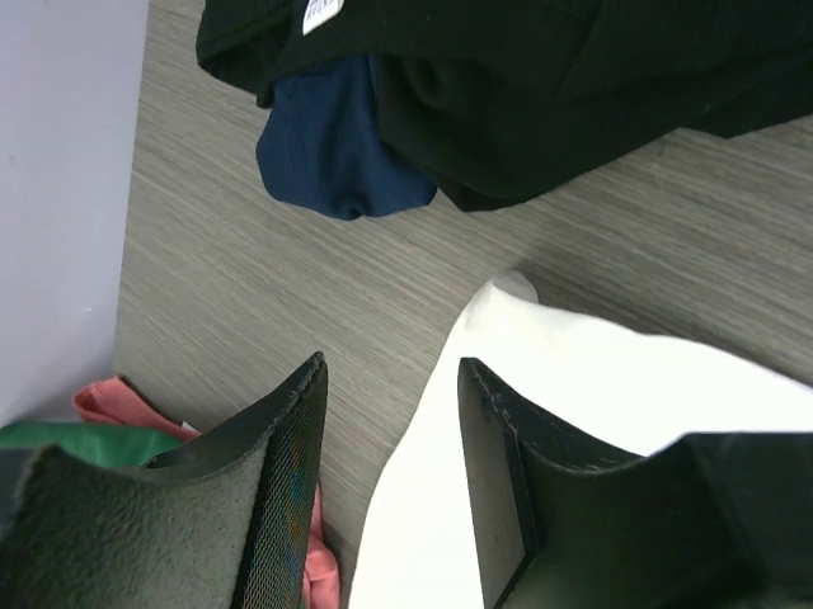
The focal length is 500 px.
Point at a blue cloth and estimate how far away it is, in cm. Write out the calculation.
Location: (325, 164)
Edges: (305, 71), (361, 215)
Apparent size = √((361 − 305)² + (215 − 71)²) = 155 px
Actual size ≈ 5.7 cm
Distance = focal length × actual size ÷ apparent size = 500 × 5.7 ÷ 155 = 18.4 cm
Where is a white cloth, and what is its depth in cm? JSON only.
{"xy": [637, 390], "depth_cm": 18.4}
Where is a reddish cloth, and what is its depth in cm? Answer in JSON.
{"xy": [108, 400], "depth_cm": 37.6}
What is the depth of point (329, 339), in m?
0.26
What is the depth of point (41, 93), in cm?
27.1
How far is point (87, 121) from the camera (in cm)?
29.6
